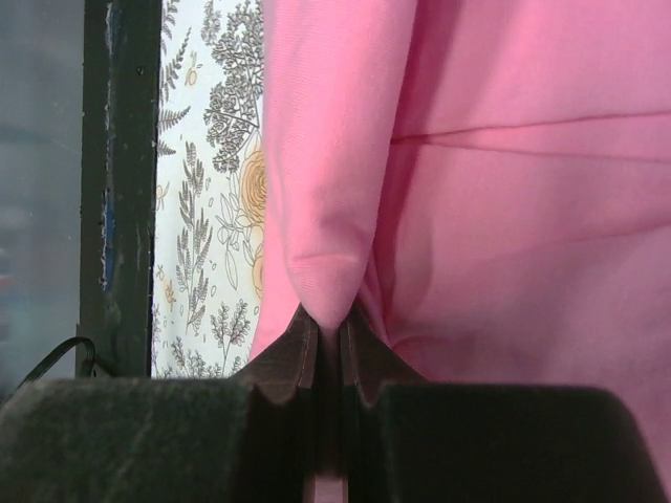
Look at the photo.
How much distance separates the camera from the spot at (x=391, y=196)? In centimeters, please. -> Approx. 13.4 centimeters
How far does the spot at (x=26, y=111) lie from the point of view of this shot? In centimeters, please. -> Approx. 44.7 centimeters
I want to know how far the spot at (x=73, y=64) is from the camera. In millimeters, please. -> Approx. 346 millimeters
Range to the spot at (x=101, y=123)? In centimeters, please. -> Approx. 31.2 centimeters
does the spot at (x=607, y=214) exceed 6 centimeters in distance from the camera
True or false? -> True
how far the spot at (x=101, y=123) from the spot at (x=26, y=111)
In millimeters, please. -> Approx. 217 millimeters
